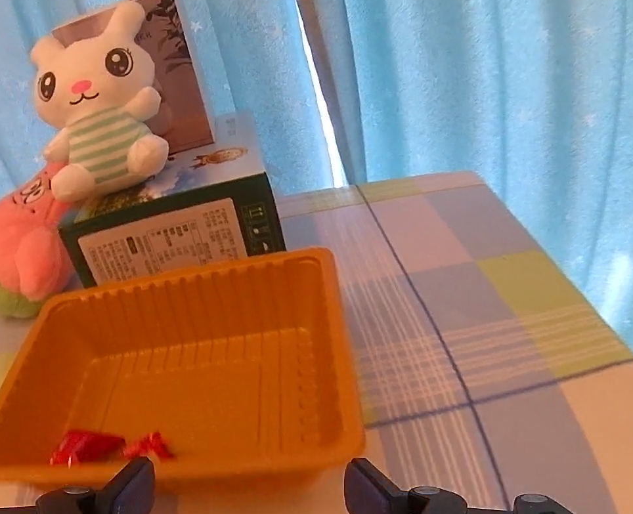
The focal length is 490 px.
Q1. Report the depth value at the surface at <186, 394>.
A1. Roughly 0.376 m.

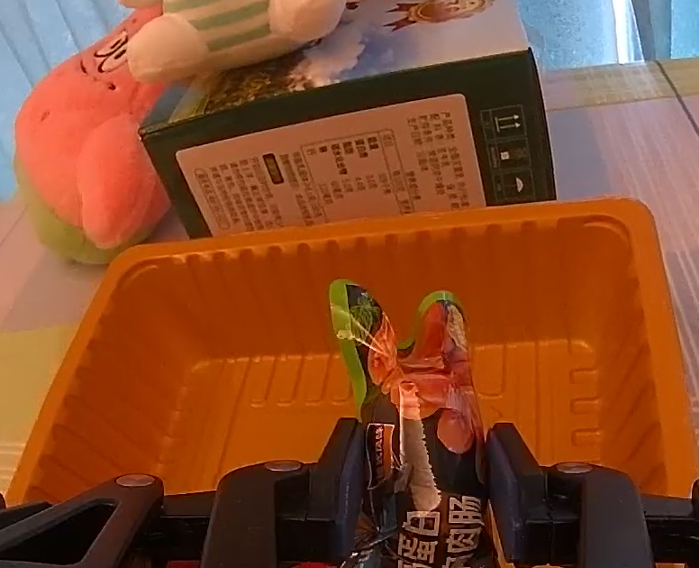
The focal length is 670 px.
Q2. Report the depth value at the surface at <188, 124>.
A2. Roughly 0.327 m.

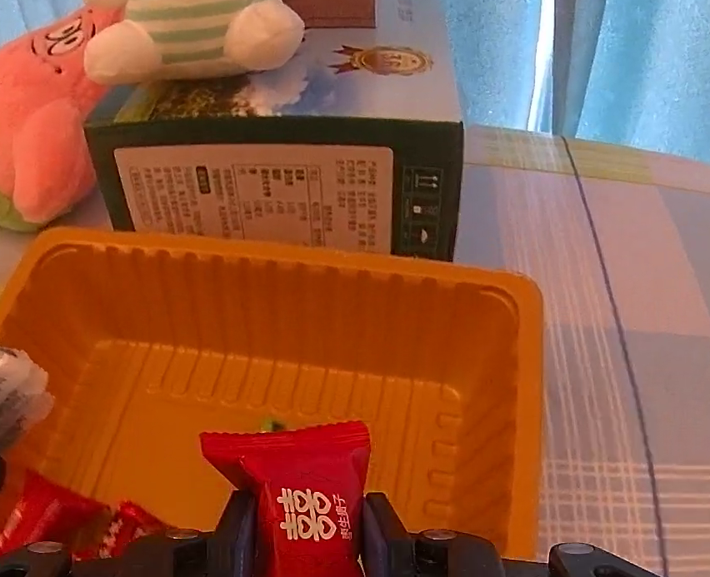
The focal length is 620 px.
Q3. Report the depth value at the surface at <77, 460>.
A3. Roughly 0.298 m.

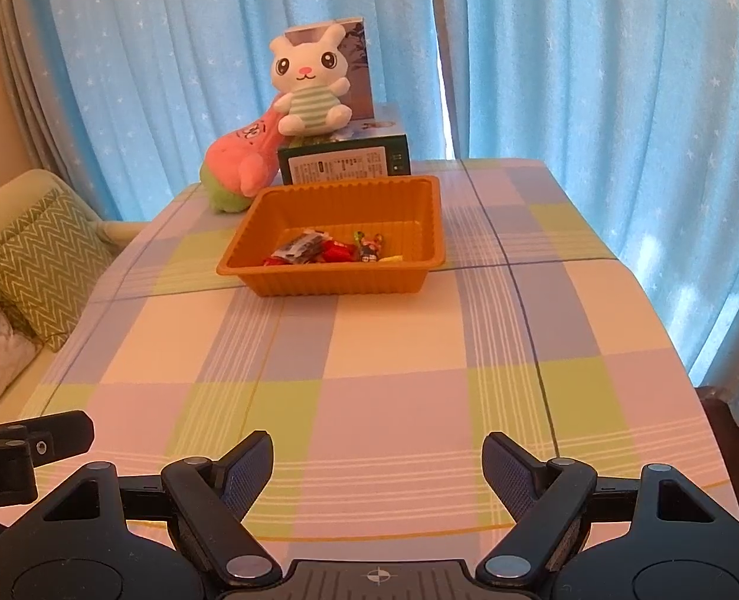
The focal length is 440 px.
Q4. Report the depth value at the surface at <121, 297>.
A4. Roughly 0.612 m.

